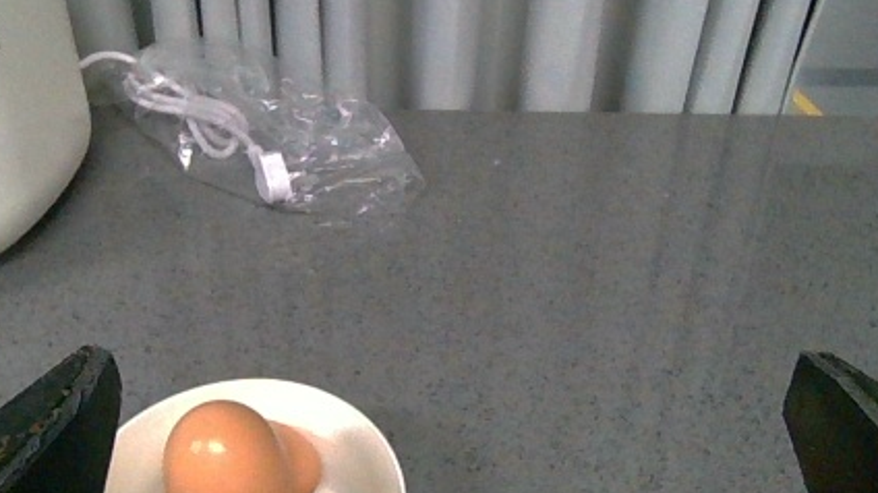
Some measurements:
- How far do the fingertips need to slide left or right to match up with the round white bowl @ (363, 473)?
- 12 mm to the left.
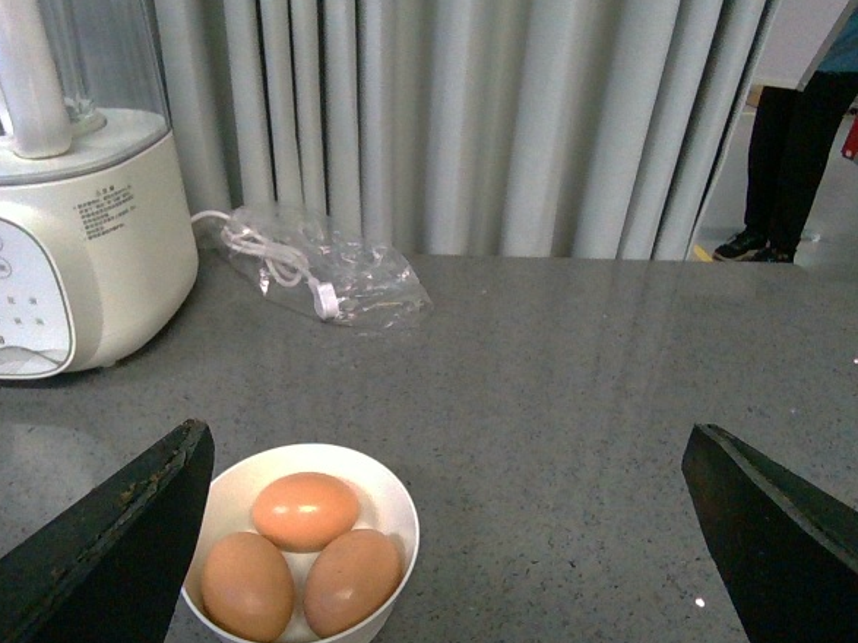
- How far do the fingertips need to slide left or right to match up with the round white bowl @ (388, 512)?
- 10 mm to the left.
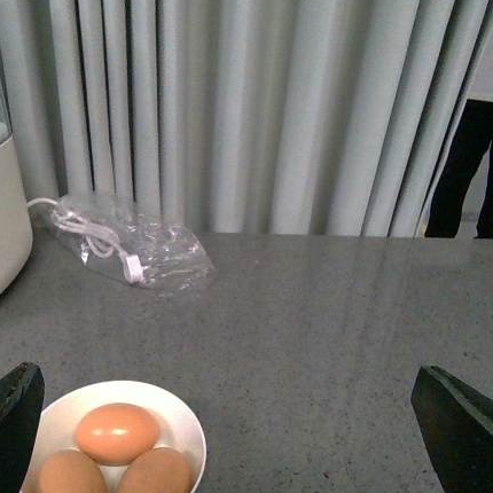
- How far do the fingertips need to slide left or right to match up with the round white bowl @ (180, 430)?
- 10 mm to the left.
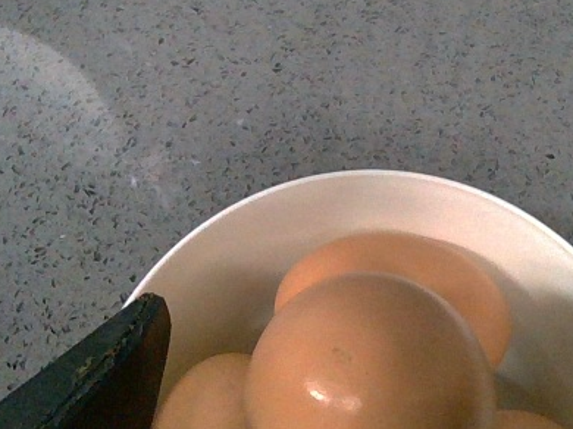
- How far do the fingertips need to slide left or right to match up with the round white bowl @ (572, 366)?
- 44 mm to the right.
